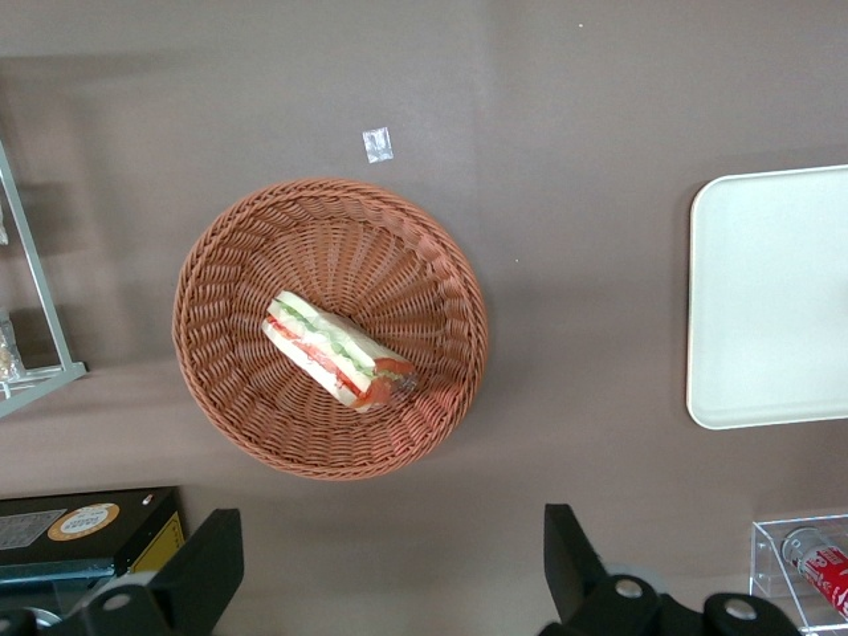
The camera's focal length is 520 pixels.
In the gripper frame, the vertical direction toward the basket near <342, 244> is up.
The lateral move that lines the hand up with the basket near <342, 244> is 6.9 centimeters to the left.
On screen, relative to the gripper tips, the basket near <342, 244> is higher.
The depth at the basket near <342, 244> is 50.2 centimeters.
